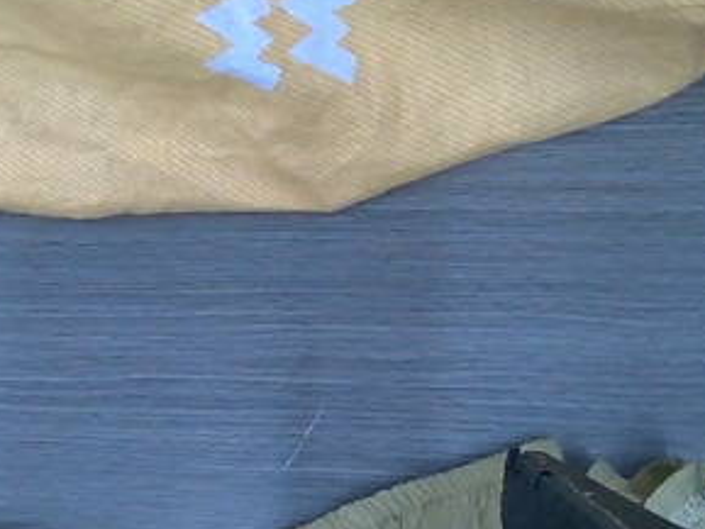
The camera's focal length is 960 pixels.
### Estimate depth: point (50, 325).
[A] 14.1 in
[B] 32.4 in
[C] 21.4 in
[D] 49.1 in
A

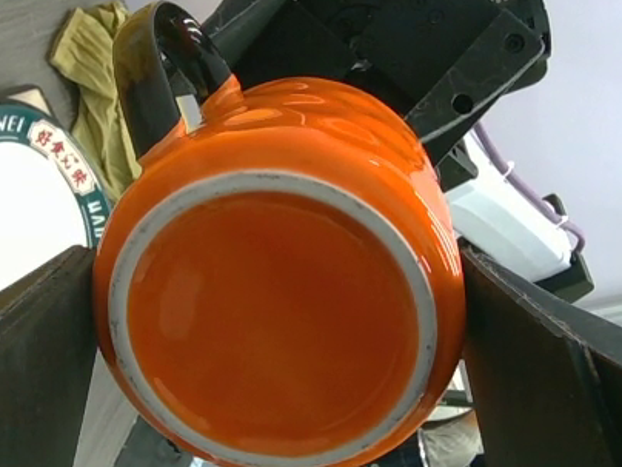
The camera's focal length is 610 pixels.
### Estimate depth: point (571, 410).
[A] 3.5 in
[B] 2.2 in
A

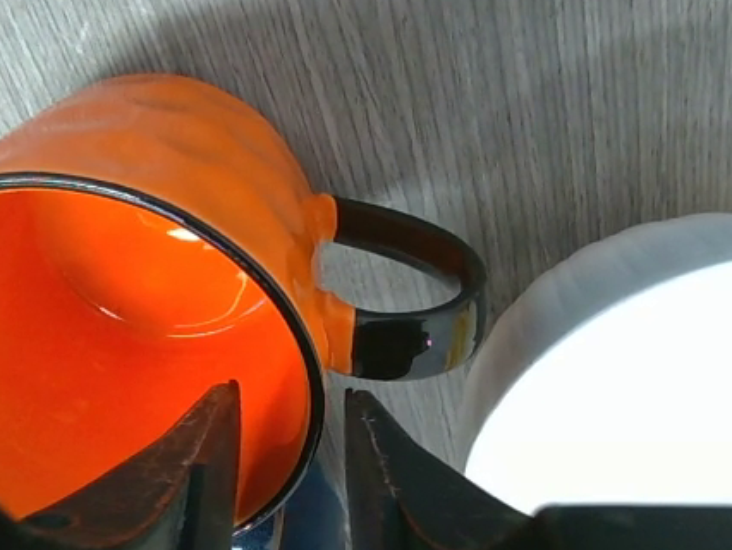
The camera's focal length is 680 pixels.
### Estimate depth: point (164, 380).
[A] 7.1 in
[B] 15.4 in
A

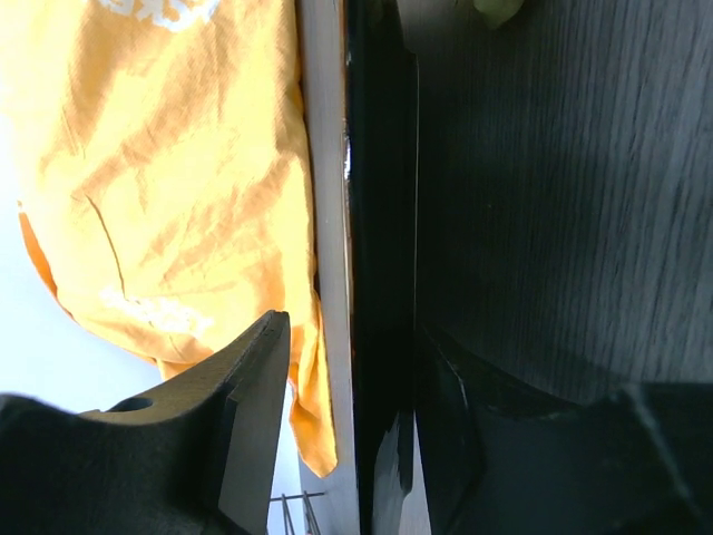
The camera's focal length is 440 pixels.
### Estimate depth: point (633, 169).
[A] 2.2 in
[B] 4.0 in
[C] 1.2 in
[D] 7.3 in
B

